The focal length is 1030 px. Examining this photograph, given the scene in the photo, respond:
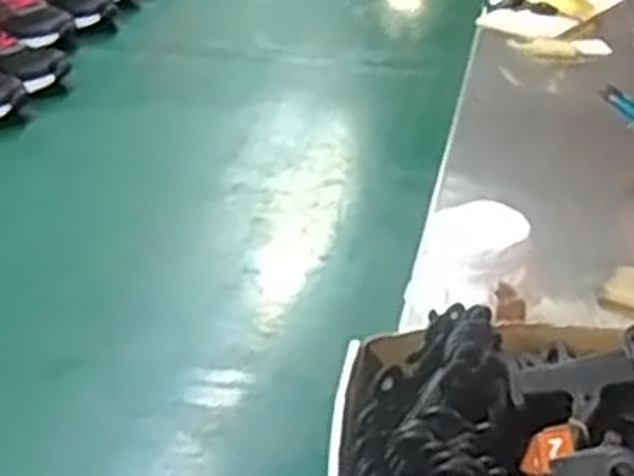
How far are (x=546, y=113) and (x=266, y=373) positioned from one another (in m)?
0.542

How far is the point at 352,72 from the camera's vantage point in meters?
1.358

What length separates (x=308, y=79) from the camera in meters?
1.334

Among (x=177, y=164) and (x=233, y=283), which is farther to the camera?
(x=177, y=164)

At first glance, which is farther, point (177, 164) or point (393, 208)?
point (177, 164)

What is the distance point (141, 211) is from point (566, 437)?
627 millimetres

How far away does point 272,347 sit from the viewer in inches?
32.22

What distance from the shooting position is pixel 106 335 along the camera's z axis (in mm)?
877

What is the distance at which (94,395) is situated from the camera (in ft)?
2.685

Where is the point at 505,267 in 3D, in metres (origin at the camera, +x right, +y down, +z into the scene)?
(0.133, 0.021, 0.717)

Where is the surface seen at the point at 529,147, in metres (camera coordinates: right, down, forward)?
(0.238, -0.102, 1.141)

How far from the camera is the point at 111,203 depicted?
108.0 centimetres

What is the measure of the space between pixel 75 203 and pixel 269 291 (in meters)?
0.280

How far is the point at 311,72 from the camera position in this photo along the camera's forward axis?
4.445 feet

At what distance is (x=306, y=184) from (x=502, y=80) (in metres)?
0.301

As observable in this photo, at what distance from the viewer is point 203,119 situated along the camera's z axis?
48.68 inches

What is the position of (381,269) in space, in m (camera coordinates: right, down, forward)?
(0.057, 0.027, 0.891)

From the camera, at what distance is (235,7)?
165.2 centimetres

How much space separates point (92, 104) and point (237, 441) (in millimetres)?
667

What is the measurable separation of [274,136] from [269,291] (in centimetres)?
33.4
